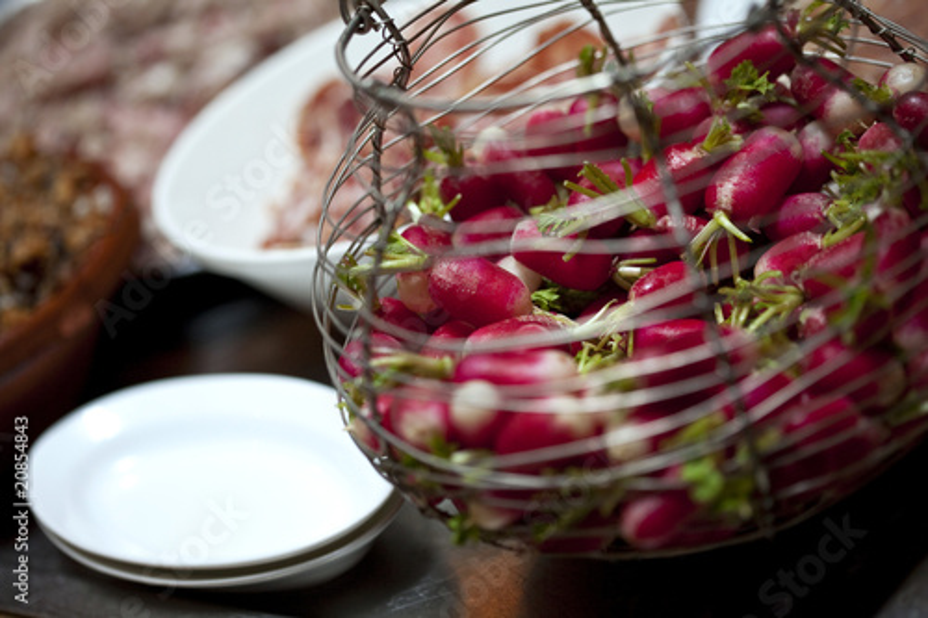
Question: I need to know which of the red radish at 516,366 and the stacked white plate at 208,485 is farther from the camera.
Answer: the stacked white plate

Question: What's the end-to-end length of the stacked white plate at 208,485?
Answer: 16.0 cm

